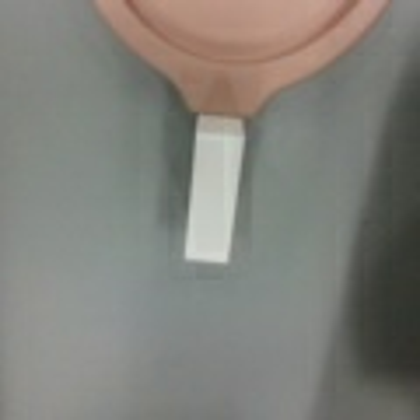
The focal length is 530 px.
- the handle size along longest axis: 2.4 in
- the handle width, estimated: 0.7 in
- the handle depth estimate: 8.5 in
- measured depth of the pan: 8.8 in
